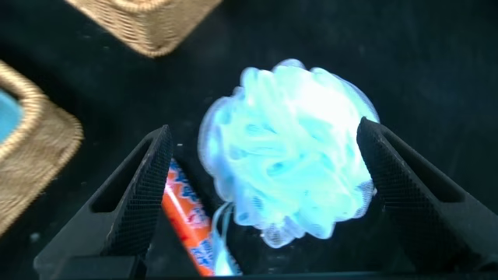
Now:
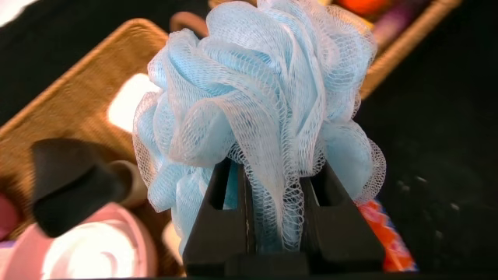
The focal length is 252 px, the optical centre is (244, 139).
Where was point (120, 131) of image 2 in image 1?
out of view
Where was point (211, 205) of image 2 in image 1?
on the gripper
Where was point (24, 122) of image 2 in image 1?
out of view
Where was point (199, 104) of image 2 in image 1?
moved
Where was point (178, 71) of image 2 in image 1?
moved
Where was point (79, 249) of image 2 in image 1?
out of view
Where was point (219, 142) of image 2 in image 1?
moved
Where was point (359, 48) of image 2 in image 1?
moved
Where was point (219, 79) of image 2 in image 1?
moved
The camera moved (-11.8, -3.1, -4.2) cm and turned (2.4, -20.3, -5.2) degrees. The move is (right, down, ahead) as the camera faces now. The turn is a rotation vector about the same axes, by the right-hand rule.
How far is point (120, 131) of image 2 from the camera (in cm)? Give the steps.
In image 1: out of view, so can't triangulate
Estimated depth ≈ 35.7 cm
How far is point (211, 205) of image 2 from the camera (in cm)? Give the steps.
In image 1: it moves with the camera, so can't triangulate
Estimated depth ≈ 8.1 cm
